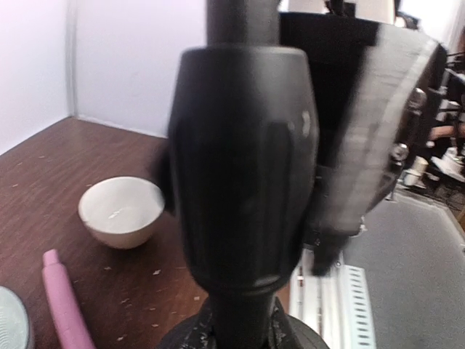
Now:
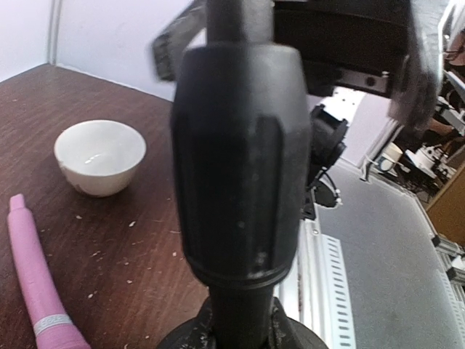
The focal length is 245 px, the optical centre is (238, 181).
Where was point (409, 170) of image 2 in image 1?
[438, 178]
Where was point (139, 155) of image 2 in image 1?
[158, 209]
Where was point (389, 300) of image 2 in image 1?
[415, 324]
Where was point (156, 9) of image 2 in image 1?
[164, 57]
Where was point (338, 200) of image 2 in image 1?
[362, 226]
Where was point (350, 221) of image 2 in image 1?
[374, 246]
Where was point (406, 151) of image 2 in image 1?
[432, 158]
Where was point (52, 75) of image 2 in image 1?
[75, 128]
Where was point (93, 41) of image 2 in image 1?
[109, 93]
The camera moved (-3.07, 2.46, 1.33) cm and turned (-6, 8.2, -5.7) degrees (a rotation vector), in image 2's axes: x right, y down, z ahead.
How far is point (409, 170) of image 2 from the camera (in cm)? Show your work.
In image 1: (438, 178)
Lens distortion: too large to triangulate
Depth by eye ≈ 98.3 cm
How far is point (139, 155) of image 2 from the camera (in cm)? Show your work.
In image 1: (158, 209)
Lens distortion: too large to triangulate
Depth by eye ≈ 28.5 cm
